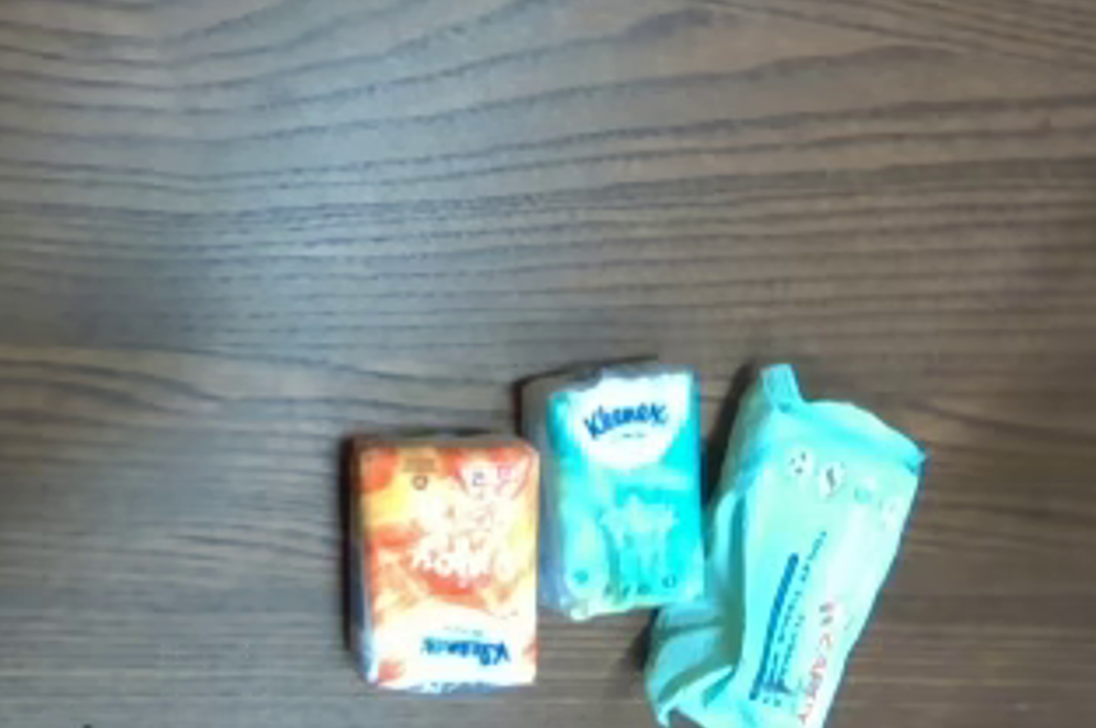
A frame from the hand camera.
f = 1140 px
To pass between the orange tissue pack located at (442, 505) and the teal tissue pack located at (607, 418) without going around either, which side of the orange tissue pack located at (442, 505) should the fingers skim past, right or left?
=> right
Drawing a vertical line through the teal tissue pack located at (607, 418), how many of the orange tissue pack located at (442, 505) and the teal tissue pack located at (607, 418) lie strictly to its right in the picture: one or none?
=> none
